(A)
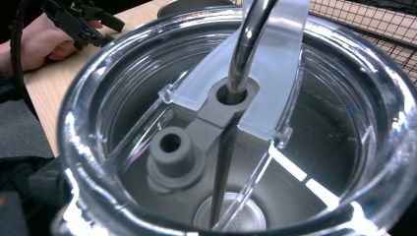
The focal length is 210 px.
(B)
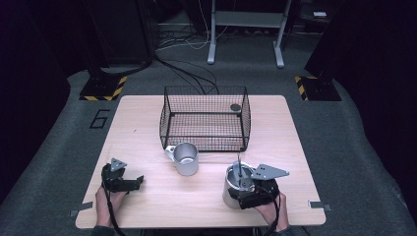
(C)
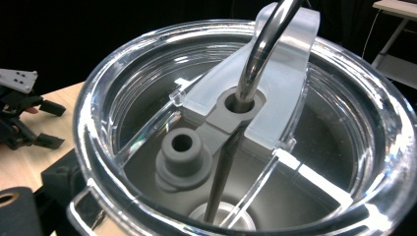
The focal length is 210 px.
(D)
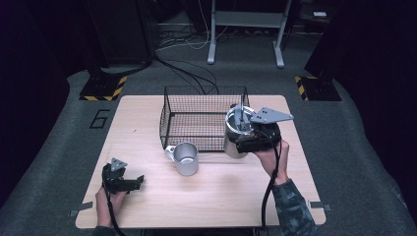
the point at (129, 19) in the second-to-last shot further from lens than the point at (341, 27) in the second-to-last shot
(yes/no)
No.
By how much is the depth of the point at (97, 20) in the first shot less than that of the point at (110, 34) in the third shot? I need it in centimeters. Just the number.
82.3
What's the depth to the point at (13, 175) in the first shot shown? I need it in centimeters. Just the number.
28.5
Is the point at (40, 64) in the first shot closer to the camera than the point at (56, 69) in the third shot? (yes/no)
Yes.
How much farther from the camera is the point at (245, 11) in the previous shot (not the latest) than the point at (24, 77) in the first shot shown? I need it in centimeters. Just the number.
110.1
